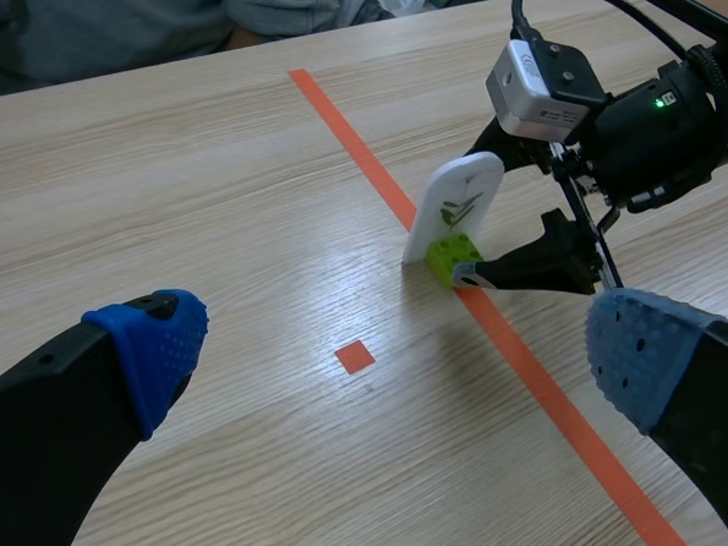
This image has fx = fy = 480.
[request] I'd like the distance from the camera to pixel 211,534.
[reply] 0.251 m
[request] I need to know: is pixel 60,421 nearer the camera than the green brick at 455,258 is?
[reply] yes
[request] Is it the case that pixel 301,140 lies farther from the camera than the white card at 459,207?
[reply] yes
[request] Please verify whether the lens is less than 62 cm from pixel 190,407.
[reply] yes
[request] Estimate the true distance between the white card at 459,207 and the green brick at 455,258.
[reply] 0.039 m
